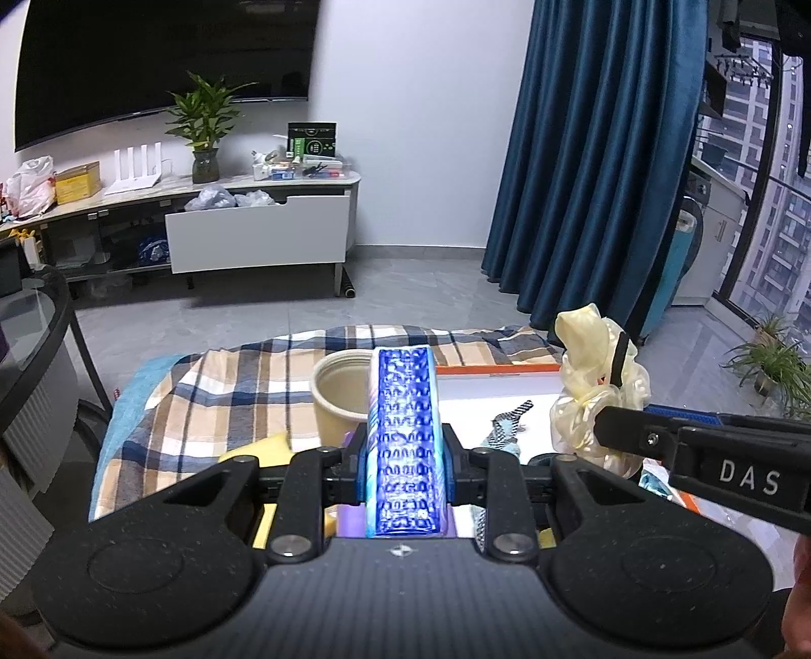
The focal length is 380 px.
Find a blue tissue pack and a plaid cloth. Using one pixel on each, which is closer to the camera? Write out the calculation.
Blue tissue pack: pixel (406, 502), depth ≈ 10.3 cm
Plaid cloth: pixel (218, 401), depth ≈ 39.6 cm
Depths: 10.3 < 39.6
Closer to the camera: blue tissue pack
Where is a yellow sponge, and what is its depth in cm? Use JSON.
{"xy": [271, 449], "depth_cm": 29.6}
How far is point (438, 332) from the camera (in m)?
0.560
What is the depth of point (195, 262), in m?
1.084
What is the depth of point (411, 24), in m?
1.150
